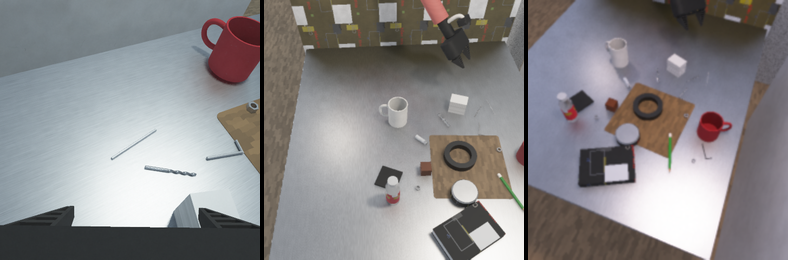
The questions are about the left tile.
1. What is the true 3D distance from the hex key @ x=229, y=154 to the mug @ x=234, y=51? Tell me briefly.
Looks like 0.169 m.
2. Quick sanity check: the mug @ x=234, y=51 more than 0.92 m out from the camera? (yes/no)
No
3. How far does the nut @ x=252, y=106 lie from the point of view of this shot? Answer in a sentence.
It's 0.419 m away.
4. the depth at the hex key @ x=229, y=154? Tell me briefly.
0.355 m or so.
